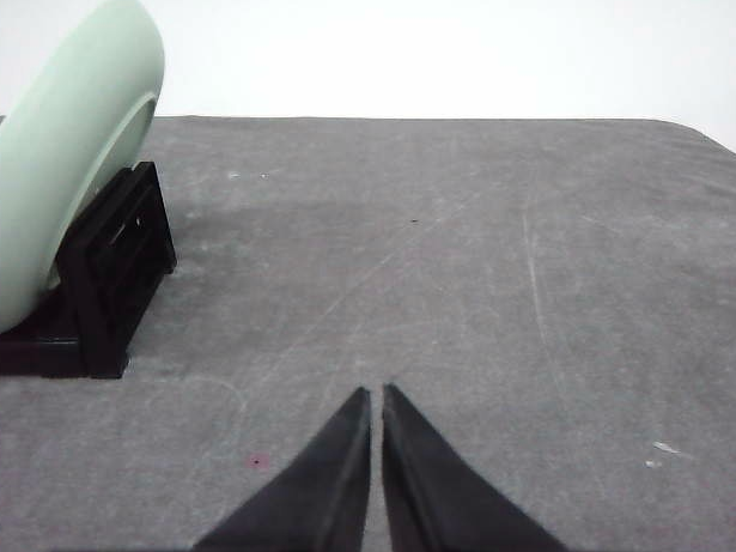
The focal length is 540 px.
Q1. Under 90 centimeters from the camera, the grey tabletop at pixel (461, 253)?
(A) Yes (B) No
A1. (A) Yes

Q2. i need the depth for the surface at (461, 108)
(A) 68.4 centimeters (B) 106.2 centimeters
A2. (A) 68.4 centimeters

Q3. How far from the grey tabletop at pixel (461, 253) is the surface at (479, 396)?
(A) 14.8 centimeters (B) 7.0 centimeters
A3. (A) 14.8 centimeters

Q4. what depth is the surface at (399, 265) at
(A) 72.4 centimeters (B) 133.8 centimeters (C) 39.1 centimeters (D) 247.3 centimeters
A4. (C) 39.1 centimeters

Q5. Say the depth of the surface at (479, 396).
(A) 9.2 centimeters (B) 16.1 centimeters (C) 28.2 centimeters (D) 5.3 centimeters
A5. (C) 28.2 centimeters

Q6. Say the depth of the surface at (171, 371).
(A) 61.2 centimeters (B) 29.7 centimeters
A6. (B) 29.7 centimeters

